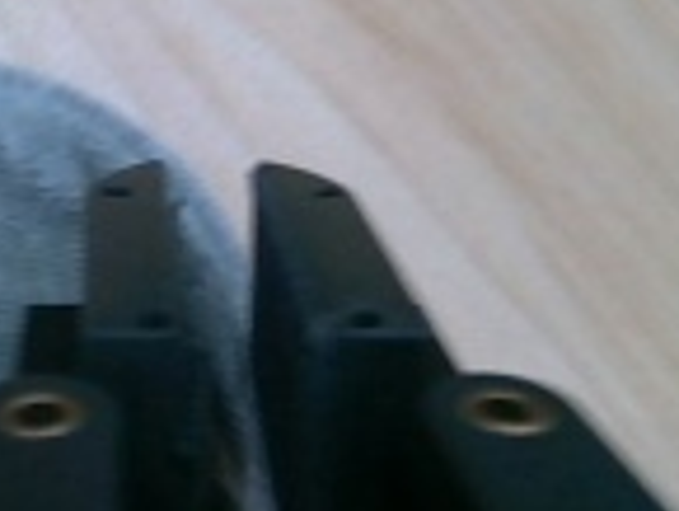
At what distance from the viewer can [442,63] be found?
0.544 feet

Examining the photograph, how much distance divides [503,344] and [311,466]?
0.250 feet

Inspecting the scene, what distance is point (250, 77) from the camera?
5.89 inches

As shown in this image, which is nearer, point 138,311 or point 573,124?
point 138,311

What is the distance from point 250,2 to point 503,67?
4.3 centimetres

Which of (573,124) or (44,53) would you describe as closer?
(44,53)

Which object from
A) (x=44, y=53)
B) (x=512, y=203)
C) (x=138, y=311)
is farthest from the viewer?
(x=512, y=203)

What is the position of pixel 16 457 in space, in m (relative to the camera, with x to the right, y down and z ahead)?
(-0.020, 0.012, 0.061)

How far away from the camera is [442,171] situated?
0.16 metres

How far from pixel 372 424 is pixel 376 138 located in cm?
8.5

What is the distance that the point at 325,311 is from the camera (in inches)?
2.88

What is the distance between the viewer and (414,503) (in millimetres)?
72

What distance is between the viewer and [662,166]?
0.572ft

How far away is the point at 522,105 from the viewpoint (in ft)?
0.55

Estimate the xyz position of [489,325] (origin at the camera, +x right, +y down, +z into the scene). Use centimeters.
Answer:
(2.0, 0.9, 14.7)

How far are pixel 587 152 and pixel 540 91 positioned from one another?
12mm

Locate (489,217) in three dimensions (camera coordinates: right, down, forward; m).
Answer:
(0.021, -0.006, 0.156)

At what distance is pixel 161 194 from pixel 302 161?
0.06m

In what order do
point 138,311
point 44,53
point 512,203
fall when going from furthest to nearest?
point 512,203 → point 44,53 → point 138,311

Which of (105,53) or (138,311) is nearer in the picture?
(138,311)

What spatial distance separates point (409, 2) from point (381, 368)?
109mm

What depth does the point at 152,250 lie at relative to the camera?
0.259 feet

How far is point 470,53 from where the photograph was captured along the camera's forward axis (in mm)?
169
